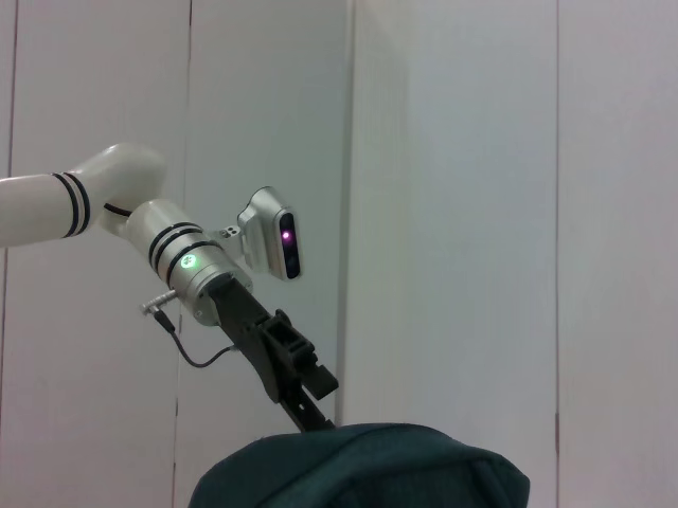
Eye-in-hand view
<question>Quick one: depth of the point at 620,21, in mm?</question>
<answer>656 millimeters</answer>
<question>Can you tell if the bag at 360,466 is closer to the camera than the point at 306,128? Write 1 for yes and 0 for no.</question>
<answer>1</answer>
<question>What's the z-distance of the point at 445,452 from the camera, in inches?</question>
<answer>15.2 inches</answer>
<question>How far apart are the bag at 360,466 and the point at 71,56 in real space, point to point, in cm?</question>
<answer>132.1 centimeters</answer>
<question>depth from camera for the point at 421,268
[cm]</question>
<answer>104.8 centimeters</answer>
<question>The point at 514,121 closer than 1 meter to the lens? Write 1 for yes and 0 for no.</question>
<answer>1</answer>
